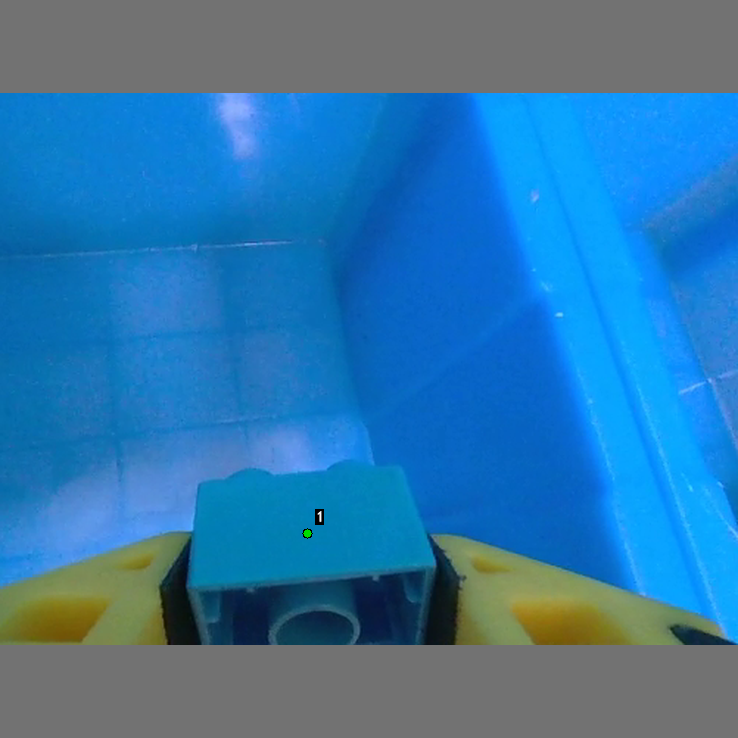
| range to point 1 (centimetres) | 7.7 |
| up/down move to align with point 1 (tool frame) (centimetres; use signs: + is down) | -1.6 |
